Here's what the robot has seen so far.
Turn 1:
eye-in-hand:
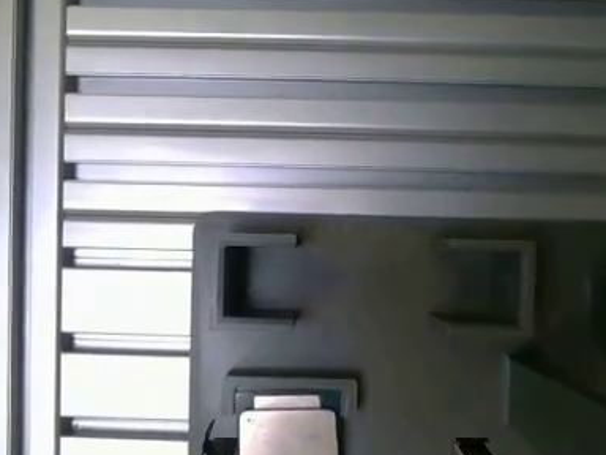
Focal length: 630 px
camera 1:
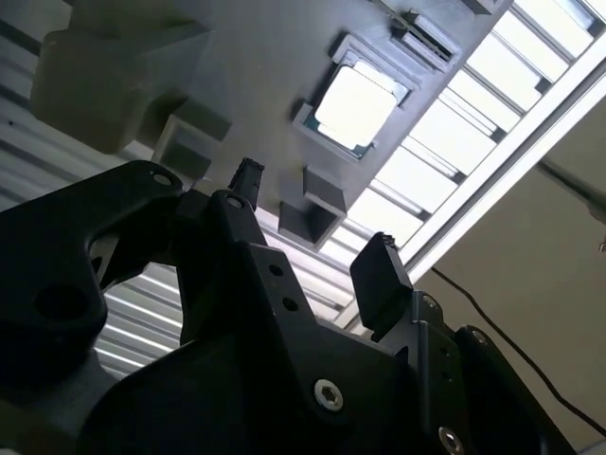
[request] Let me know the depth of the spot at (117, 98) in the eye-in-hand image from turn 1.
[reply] Somewhere near 290 mm.
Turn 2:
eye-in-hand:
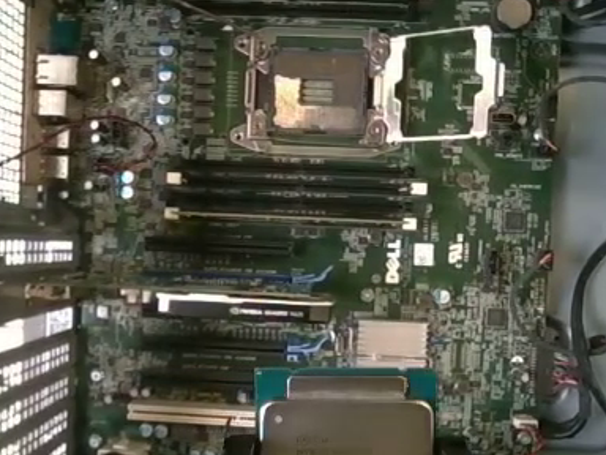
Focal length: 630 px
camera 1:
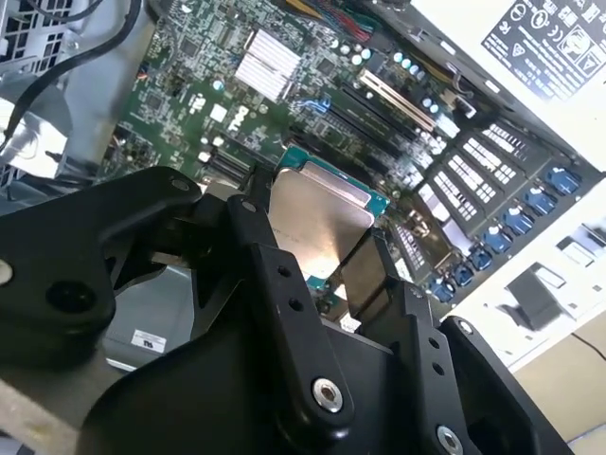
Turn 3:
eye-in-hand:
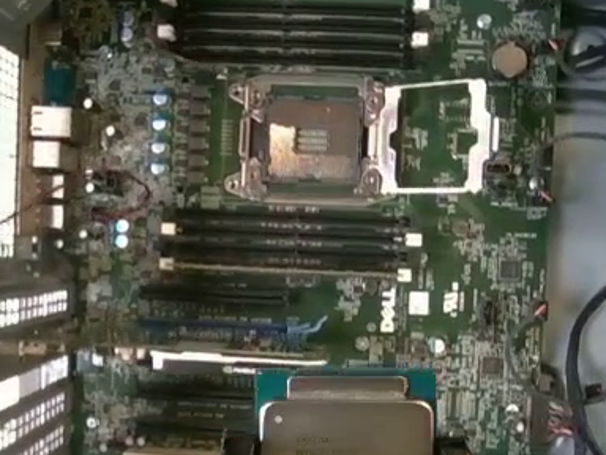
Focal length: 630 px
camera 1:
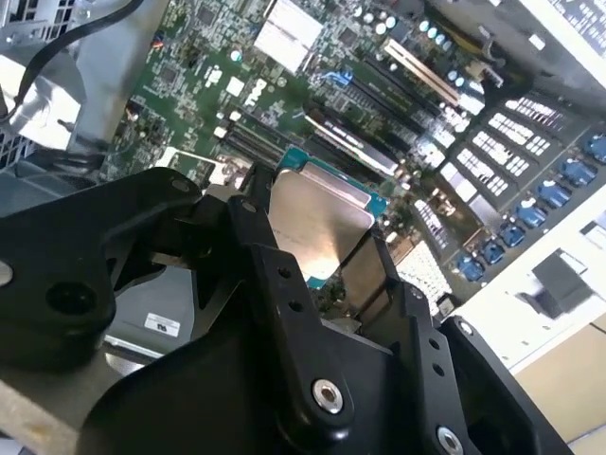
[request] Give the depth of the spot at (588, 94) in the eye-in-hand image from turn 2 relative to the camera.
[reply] Close to 392 mm.
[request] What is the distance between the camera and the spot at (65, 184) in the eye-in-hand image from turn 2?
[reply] Around 379 mm.
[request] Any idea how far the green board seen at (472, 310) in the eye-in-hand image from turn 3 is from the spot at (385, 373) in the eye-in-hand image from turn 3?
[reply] About 228 mm, straight-line.
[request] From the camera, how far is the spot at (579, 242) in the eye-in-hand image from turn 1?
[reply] Depth: 281 mm.
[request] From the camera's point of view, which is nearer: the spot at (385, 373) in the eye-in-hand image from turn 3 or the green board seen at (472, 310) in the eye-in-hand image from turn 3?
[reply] The spot at (385, 373) in the eye-in-hand image from turn 3 is nearer the lens.
